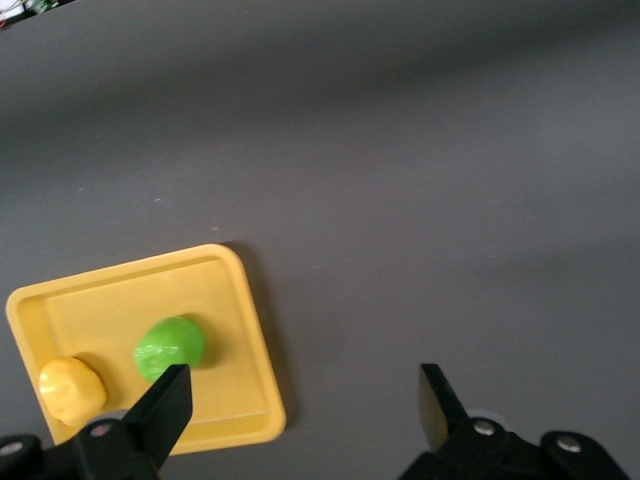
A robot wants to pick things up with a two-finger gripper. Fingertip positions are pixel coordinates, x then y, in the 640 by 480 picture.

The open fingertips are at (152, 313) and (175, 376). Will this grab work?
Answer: Yes

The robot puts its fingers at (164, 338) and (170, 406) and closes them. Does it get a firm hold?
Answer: No

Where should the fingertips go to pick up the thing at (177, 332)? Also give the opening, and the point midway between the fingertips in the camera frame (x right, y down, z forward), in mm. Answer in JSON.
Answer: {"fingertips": [[158, 318], [174, 368]], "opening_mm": 64, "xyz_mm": [-188, 123, 464]}

